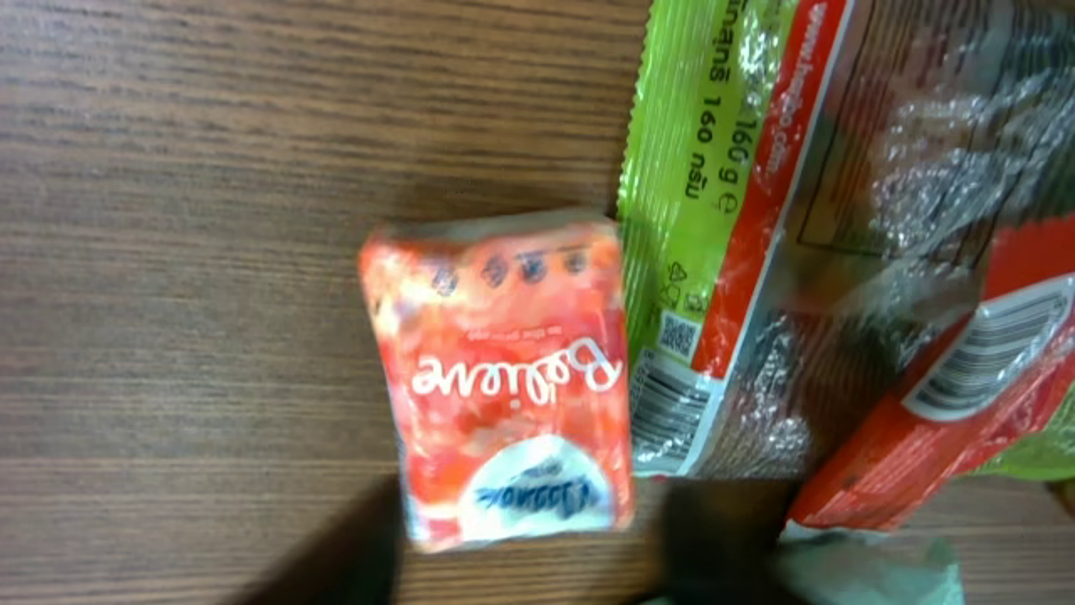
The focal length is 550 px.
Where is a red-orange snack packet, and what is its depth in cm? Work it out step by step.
Location: (494, 291)
Endpoints: (485, 221), (516, 537)
Span in the image = sqrt((516 - 485)**2 + (537 - 221)**2) = 318 px
Real span ~ 6.5 cm
Depth = focal length * real span / span in the image = 550 * 6.5 / 318 = 11.2 cm
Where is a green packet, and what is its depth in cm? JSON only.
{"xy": [736, 52], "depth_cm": 11.0}
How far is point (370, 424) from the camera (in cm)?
14.9
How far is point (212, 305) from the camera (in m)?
0.13
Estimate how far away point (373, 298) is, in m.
0.11
